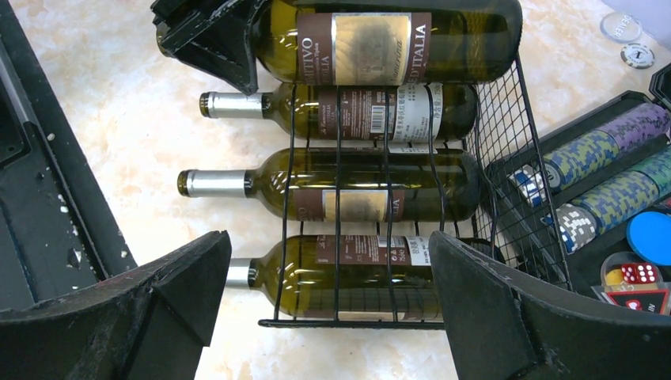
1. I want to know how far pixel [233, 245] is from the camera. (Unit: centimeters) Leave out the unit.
37.9
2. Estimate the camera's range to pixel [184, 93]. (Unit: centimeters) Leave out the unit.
45.1
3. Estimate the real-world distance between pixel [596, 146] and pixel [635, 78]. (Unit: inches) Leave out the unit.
7.8
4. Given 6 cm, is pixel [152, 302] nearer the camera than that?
No.
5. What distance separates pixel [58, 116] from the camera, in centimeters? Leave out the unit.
45.0
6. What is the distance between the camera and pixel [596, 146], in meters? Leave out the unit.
0.331
